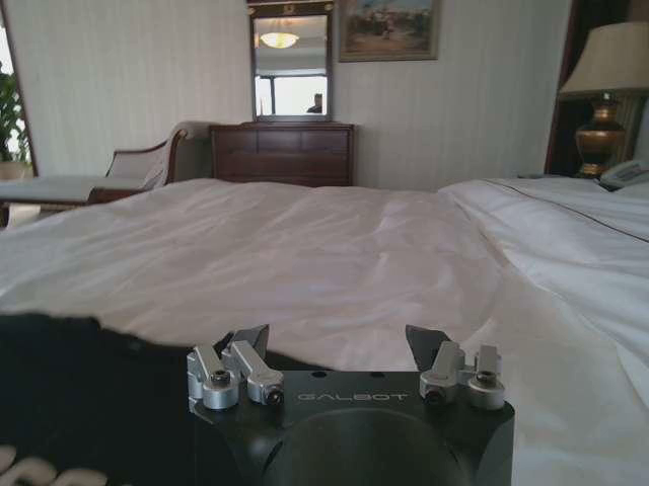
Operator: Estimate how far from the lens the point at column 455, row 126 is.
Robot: Close to 10.3 feet.
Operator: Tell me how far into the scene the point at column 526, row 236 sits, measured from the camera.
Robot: Depth: 2.6 feet.
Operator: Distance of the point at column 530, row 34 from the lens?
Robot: That's 9.5 feet.
